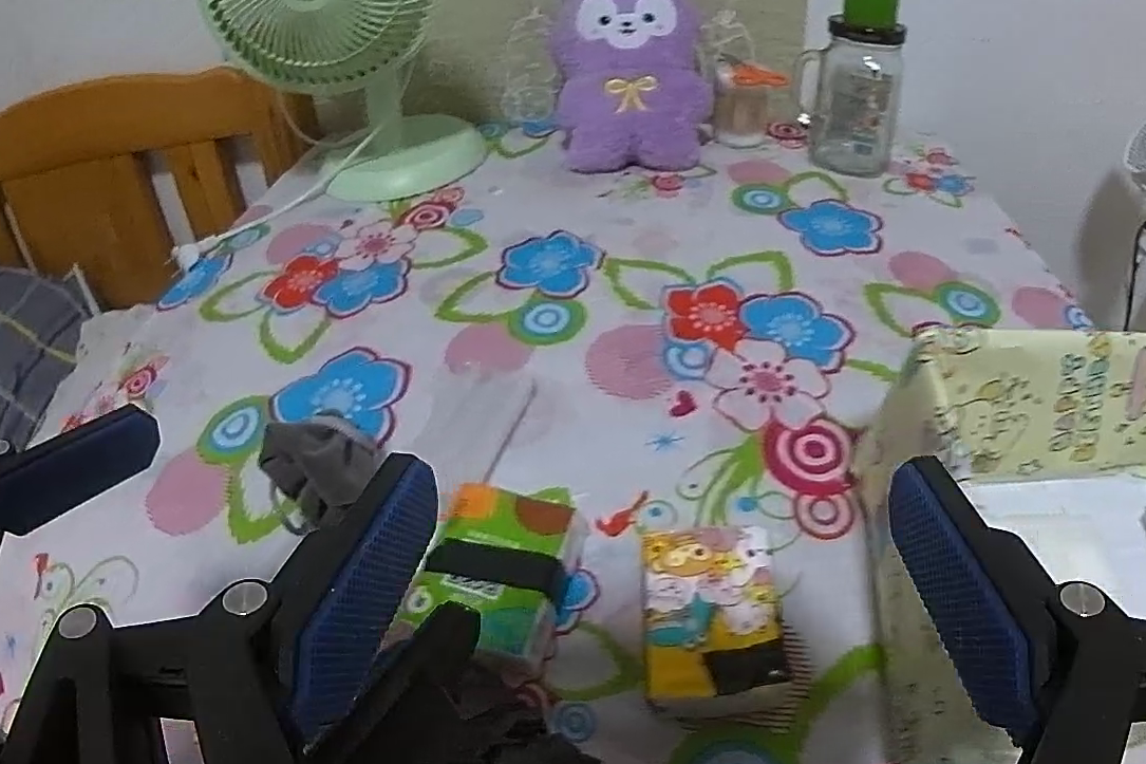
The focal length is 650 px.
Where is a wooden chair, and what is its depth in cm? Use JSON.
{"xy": [108, 156], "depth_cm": 63.8}
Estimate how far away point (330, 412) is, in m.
0.324
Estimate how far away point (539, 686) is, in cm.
21.1
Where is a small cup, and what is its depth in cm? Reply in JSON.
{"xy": [741, 98], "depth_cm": 59.9}
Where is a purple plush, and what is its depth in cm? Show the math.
Position in the image: (631, 61)
Endpoints: (557, 69), (698, 57)
Span in pixels = √((698 − 557)² + (69 − 57)²) = 142 px
True span ≈ 12.9 cm
Distance = focal length × true span / span in pixels = 650 × 12.9 / 142 = 59.0 cm
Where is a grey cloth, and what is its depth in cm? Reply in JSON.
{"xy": [319, 463], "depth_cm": 24.7}
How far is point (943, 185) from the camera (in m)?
0.571
